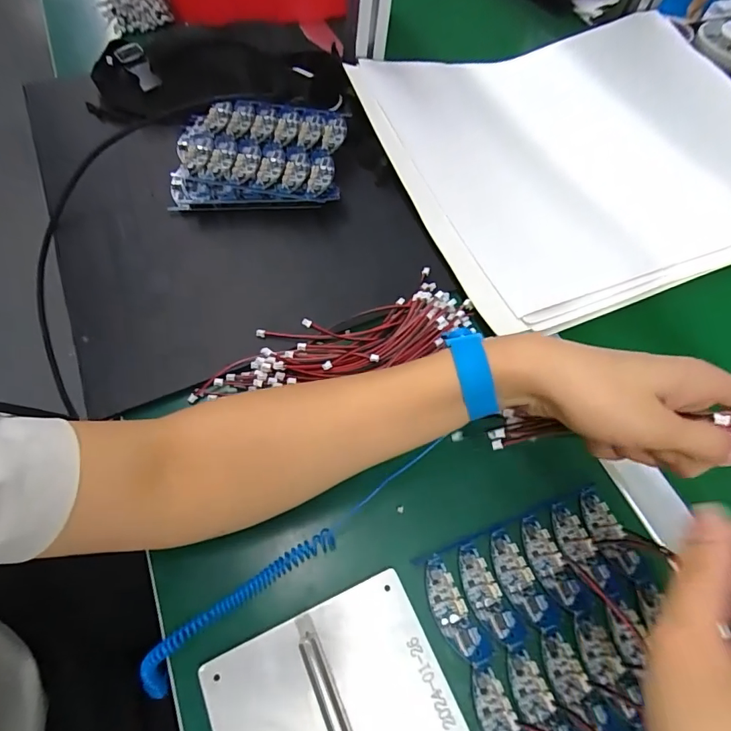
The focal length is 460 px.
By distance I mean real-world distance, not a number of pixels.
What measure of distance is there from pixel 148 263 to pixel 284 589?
1.087ft

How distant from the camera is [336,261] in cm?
46.3

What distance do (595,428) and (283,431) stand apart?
183 millimetres

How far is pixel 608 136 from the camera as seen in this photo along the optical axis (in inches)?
26.29

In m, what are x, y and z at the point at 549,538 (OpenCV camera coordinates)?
(0.132, 0.125, 0.350)

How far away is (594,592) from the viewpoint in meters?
0.337

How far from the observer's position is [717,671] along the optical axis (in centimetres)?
19.2

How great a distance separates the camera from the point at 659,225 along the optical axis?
69.0 centimetres

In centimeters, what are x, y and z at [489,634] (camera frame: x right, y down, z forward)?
(8.1, 17.8, 32.0)

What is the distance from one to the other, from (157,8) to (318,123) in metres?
0.388

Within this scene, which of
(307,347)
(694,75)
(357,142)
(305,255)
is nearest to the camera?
(307,347)

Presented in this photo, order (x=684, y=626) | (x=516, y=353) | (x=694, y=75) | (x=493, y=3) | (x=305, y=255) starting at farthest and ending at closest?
1. (x=493, y=3)
2. (x=694, y=75)
3. (x=305, y=255)
4. (x=516, y=353)
5. (x=684, y=626)

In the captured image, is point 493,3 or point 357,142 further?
point 493,3

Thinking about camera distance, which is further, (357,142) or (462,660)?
(357,142)

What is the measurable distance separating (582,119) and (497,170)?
0.421 feet

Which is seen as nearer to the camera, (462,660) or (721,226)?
(462,660)

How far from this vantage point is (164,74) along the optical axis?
1.777 feet

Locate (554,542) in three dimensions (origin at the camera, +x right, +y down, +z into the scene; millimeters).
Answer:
(136, 127, 348)

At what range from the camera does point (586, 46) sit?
0.637 m

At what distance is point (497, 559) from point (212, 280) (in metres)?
0.346

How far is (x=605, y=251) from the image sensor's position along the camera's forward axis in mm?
734

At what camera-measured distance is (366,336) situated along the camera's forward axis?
413 millimetres
